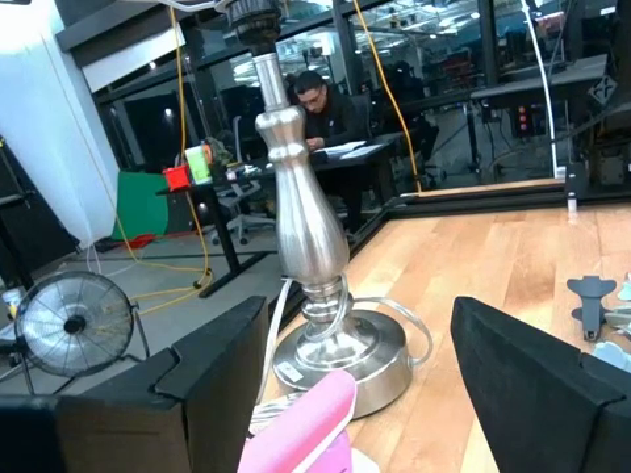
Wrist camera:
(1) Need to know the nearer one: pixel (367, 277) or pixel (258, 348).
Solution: pixel (258, 348)
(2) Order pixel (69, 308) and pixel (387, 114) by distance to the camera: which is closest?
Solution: pixel (69, 308)
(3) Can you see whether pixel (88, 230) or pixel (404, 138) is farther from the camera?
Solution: pixel (88, 230)
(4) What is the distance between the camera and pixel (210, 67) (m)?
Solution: 4.06 meters
